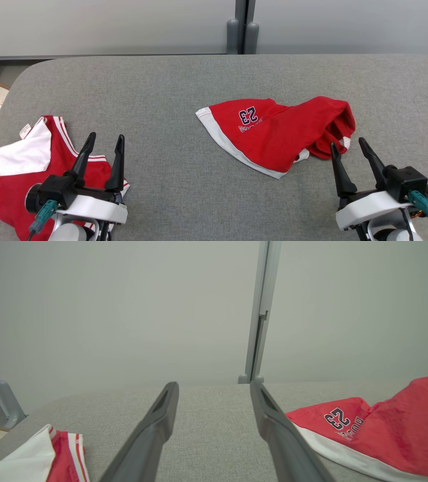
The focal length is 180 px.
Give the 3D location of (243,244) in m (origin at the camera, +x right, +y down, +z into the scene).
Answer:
(0.093, -0.378, 0.599)

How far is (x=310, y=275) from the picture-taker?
63.7cm

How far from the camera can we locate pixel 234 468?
22.2cm

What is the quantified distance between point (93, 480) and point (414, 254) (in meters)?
1.12

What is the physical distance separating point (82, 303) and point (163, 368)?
35.0 centimetres

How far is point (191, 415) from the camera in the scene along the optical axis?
321mm

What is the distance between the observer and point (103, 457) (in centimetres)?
23.6

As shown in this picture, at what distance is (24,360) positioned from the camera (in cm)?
66.5

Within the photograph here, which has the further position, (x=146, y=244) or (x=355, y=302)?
(x=355, y=302)

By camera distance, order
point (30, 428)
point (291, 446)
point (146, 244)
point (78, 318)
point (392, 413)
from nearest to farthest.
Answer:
point (291, 446) → point (392, 413) → point (30, 428) → point (146, 244) → point (78, 318)

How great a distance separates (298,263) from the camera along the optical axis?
621mm

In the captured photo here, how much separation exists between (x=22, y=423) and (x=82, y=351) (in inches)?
16.08

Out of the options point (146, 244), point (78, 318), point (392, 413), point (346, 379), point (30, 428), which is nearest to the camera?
point (392, 413)

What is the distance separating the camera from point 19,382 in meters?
0.70

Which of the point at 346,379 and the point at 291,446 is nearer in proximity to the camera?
the point at 291,446

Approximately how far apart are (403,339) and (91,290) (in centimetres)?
127.7

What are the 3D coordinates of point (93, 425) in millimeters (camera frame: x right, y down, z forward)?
(-204, 109, 298)

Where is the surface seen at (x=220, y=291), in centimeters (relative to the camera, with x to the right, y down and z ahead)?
(2.3, -24.4, 65.0)

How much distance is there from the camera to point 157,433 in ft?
0.24

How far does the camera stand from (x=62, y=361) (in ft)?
2.25

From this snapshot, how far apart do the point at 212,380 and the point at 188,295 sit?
0.35m

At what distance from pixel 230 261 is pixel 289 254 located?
0.20m
